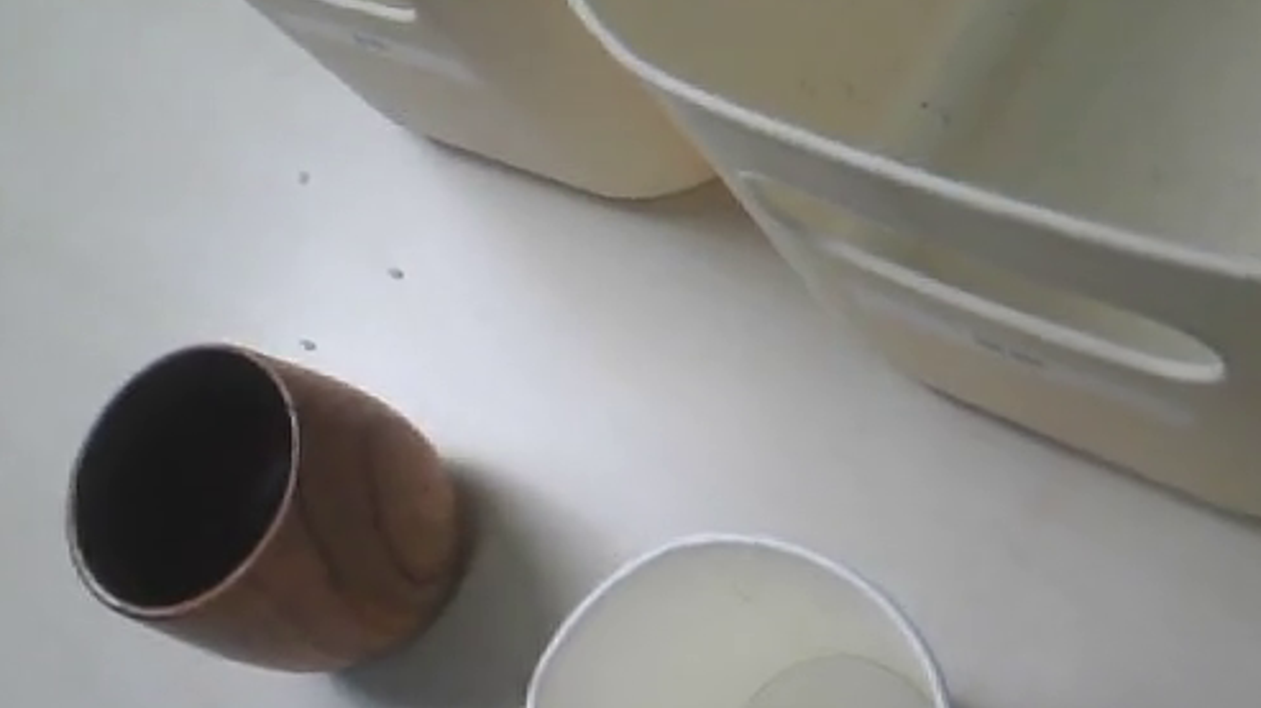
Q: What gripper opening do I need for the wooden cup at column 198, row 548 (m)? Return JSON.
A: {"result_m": 0.093}
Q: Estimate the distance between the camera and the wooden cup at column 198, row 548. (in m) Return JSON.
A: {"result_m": 0.330}
